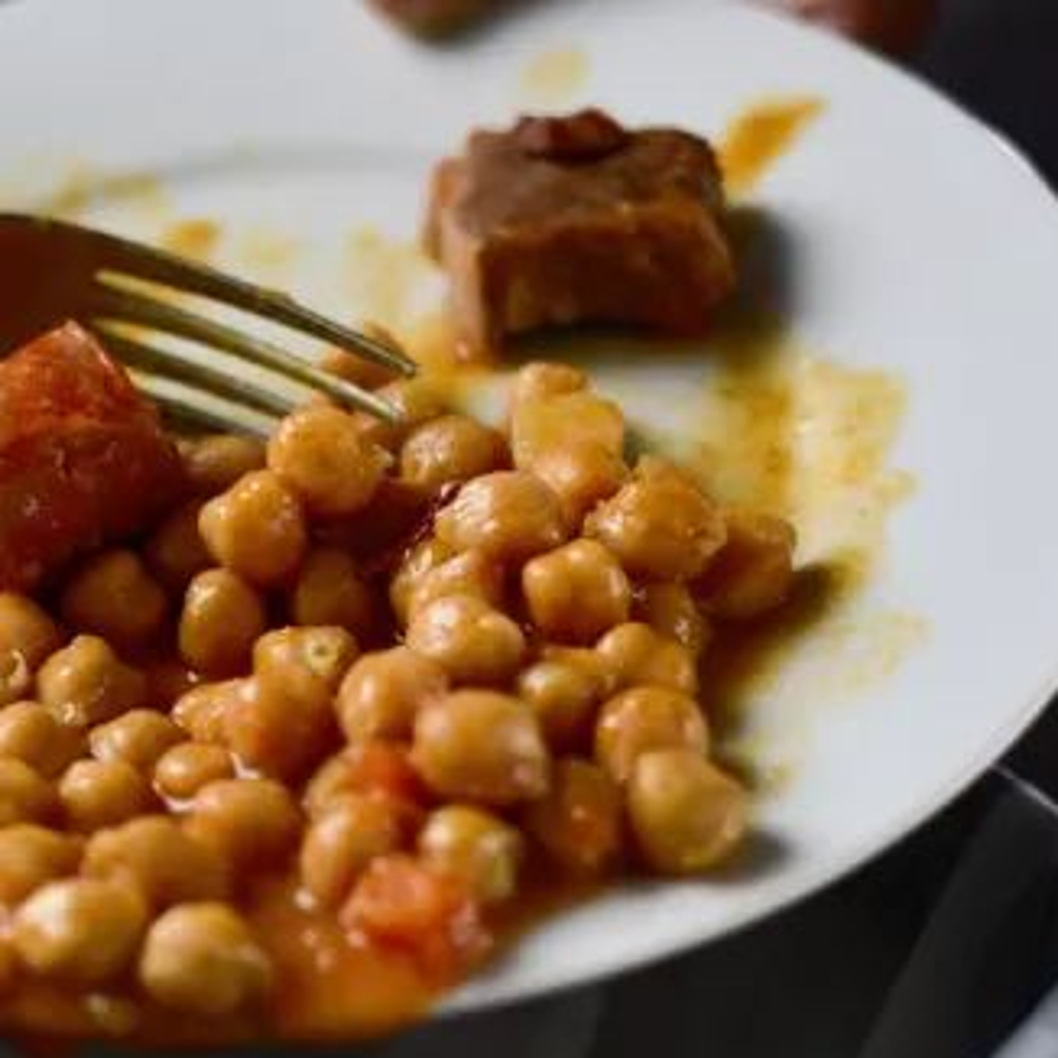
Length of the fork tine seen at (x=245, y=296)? 1.9 inches
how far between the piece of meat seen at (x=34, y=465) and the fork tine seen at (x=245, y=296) 1.9 inches
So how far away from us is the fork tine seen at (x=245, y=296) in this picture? 20.6 inches
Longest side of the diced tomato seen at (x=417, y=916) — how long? 0.7 inches
